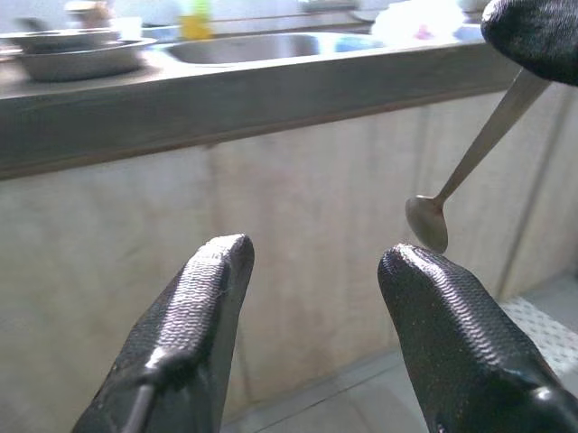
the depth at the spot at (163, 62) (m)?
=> Looks like 0.539 m.
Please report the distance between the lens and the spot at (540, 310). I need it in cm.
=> The depth is 112.3 cm.
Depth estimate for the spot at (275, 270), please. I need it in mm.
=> Roughly 654 mm from the viewpoint.
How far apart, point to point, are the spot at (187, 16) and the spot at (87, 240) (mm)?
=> About 595 mm, straight-line.
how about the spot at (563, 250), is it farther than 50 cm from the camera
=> Yes
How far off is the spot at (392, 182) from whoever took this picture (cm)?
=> The depth is 66.3 cm.
